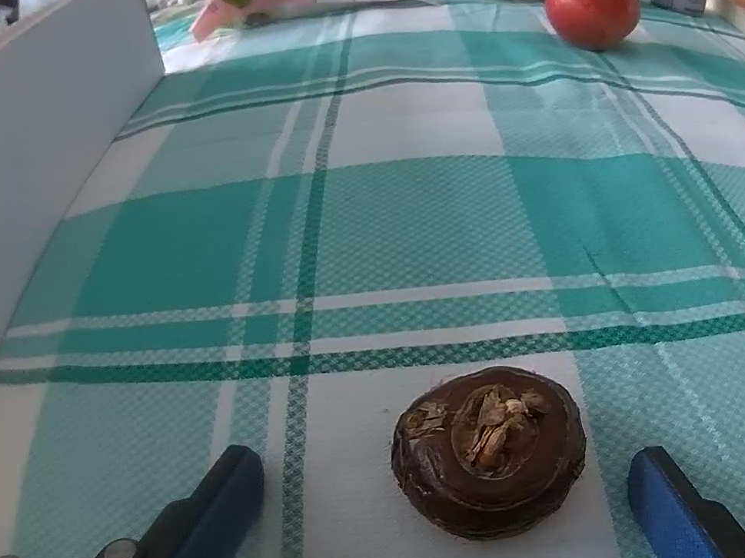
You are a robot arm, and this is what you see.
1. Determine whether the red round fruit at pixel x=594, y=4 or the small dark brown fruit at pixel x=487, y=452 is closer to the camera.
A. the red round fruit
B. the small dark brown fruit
B
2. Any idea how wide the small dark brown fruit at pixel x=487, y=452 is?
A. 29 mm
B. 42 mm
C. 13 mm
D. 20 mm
B
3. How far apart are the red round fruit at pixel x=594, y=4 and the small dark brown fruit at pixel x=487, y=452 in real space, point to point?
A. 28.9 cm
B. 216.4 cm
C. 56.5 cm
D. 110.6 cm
A
